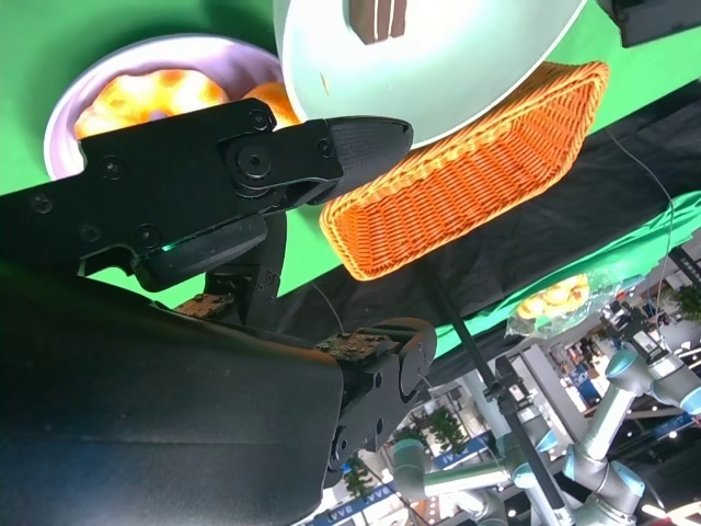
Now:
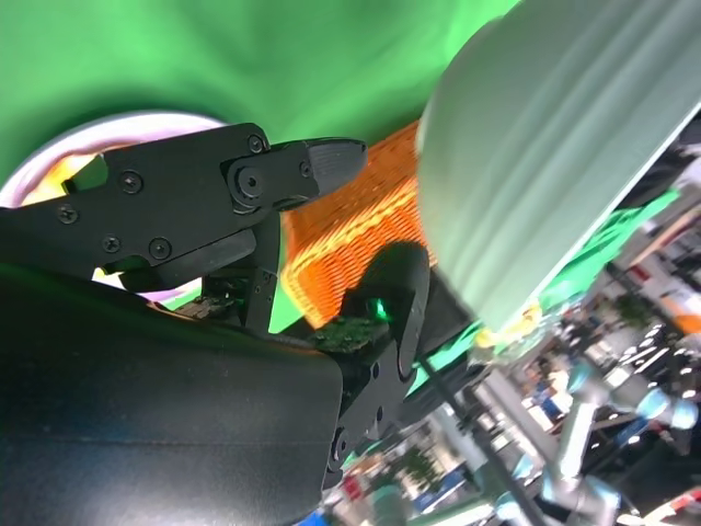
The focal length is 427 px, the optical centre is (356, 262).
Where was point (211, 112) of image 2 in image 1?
[263, 41]
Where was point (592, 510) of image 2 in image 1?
[613, 493]
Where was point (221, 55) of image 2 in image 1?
out of view
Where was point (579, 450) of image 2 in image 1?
[609, 435]
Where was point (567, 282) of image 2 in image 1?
[625, 262]
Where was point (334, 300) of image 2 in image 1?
[373, 250]
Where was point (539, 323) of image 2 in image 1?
[586, 301]
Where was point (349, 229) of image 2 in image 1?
[393, 177]
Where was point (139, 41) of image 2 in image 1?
out of view
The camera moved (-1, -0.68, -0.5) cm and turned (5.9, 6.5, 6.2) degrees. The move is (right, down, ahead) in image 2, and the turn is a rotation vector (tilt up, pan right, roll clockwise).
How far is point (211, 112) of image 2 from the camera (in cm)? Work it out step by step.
In image 1: (263, 41)
Lens distortion: small
With the camera's turn undone = (263, 41) rotated by (-5.9, -6.5, -6.2) degrees = (195, 101)
Disparity in x = 195 − 211 = -16 px
Pixels from centre = 195 − 356 = -161 px
Depth = (focal length × move right − pixels from centre × move ahead) / disparity = (427 × (-1) − (-161) × (-0.5)) / (-16) = (-427 − 80.5) / (-16) = -507.5 / (-16) = 31.7 cm
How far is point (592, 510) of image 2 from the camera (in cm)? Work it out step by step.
In image 1: (613, 493)
Lens distortion: small
With the camera's turn undone = (613, 493) rotated by (-5.9, -6.5, -6.2) degrees = (589, 509)
Disparity in x = 589 − 592 = -3 px, too small to triangulate
Depth ≈ 138.3 cm
